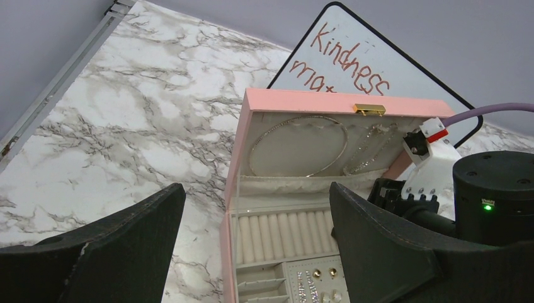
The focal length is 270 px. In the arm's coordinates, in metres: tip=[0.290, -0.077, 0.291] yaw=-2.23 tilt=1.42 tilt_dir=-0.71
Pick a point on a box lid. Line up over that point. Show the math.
Box lid: pixel (312, 135)
Where the gripper would land: (208, 267)
Offset right in the image ≈ 0.080 m
Offset up in the image ≈ 0.106 m
Image right, in the arm's axes = (cos(yaw), sin(yaw)) = (cos(-2.23), sin(-2.23)) = (-0.612, -0.790)
Image up, in the arm's axes = (-sin(yaw), cos(yaw)) = (0.790, -0.612)
Move = offset right × image right + offset up × image up = 0.080 × (-0.612, -0.790) + 0.106 × (0.790, -0.612) = (0.035, -0.128) m
Goal = tip + move = (0.290, -0.077) + (0.035, -0.128) = (0.325, -0.205) m
Length of the move = √(0.035² + (-0.128)²) = 0.133 m
Lined up before moving (within 0.02 m)? 0.133 ≥ 0.02, so no
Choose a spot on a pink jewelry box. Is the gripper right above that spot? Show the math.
Pink jewelry box: pixel (297, 153)
Where the gripper would land: (208, 267)
Offset right in the image ≈ 0.074 m
Offset up in the image ≈ 0.100 m
Image right, in the arm's axes = (cos(yaw), sin(yaw)) = (cos(-2.23), sin(-2.23)) = (-0.612, -0.790)
Image up, in the arm's axes = (-sin(yaw), cos(yaw)) = (0.790, -0.612)
Move = offset right × image right + offset up × image up = 0.074 × (-0.612, -0.790) + 0.100 × (0.790, -0.612) = (0.034, -0.120) m
Goal = tip + move = (0.290, -0.077) + (0.034, -0.120) = (0.324, -0.197) m
Length of the move = √(0.034² + (-0.120)²) = 0.125 m
Lined up (within 0.02 m)? 0.125 ≥ 0.02, so no
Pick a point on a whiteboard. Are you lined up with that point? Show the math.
Whiteboard: pixel (346, 60)
Where the gripper would land: (208, 267)
Offset right in the image ≈ 0.175 m
Offset up in the image ≈ 0.298 m
Image right, in the arm's axes = (cos(yaw), sin(yaw)) = (cos(-2.23), sin(-2.23)) = (-0.612, -0.790)
Image up, in the arm's axes = (-sin(yaw), cos(yaw)) = (0.790, -0.612)
Move = offset right × image right + offset up × image up = 0.175 × (-0.612, -0.790) + 0.298 × (0.790, -0.612) = (0.128, -0.321) m
Goal = tip + move = (0.290, -0.077) + (0.128, -0.321) = (0.418, -0.398) m
Length of the move = √(0.128² + (-0.321)²) = 0.346 m
Lined up (within 0.02 m)? 0.346 ≥ 0.02, so no
